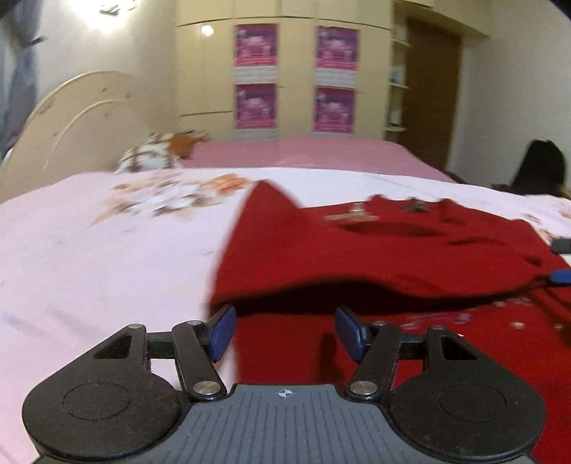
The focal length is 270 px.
Seen from the camera, the brown door located at (432, 89) lies at a depth of 2.55m.
In camera coordinates, the point at (430, 178) has a depth of 1.24m.
The pale floral bedsheet located at (107, 257) is at a depth of 0.25m.
The pink bedspread located at (303, 154) and the point at (239, 105) sit about 1.30m from each other.
The 3D distance between the brown door located at (432, 89) and the pale floral bedsheet located at (107, 257) comes to 3.65m.
The point at (165, 37) has a depth from the camera of 1.66m.
The distance from the point at (251, 176) to the point at (227, 102) is 2.29m.
The actual distance between the point at (165, 37) and the point at (356, 341) is close to 2.73m.
